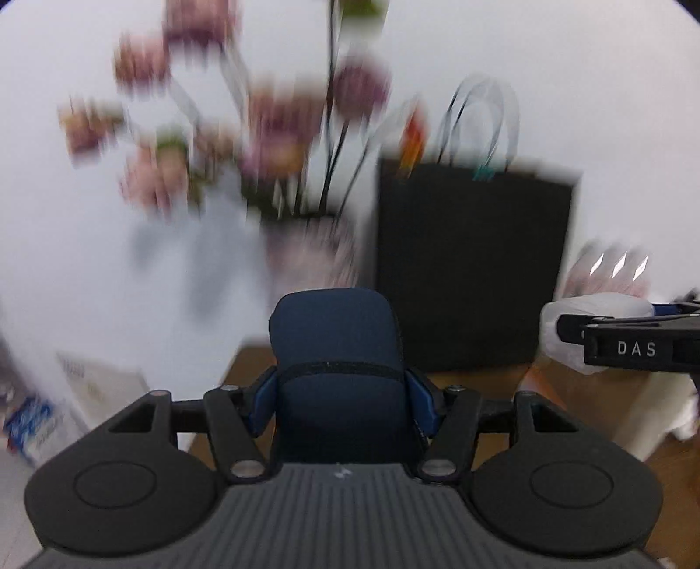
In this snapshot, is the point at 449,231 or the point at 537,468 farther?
the point at 449,231

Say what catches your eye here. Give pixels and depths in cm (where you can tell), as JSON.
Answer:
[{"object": "wooden desk", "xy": [245, 367], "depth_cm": 52.2}, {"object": "white box", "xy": [551, 334]}, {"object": "black paper bag", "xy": [473, 267], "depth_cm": 38.8}, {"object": "dark blue soft case", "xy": [334, 350], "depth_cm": 12.7}]

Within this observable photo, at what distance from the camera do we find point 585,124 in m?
0.370

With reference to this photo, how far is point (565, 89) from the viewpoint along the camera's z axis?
0.350 metres

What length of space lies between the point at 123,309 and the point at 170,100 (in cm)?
48.1

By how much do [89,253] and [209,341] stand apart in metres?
0.378

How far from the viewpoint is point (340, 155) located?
17.91 inches

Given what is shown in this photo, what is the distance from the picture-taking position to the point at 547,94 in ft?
1.190

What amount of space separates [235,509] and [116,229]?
2.327 feet

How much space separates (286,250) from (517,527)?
0.373 meters

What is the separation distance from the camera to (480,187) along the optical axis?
0.350 meters

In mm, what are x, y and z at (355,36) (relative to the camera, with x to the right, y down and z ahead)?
(15, -369, 367)

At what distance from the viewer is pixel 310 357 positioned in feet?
0.411

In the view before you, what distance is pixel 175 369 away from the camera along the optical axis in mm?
690

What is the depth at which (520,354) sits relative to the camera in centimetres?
42.8

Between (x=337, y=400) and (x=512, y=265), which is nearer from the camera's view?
(x=337, y=400)

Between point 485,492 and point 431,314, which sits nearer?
point 485,492

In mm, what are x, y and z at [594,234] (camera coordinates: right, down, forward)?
(447, -104, 451)
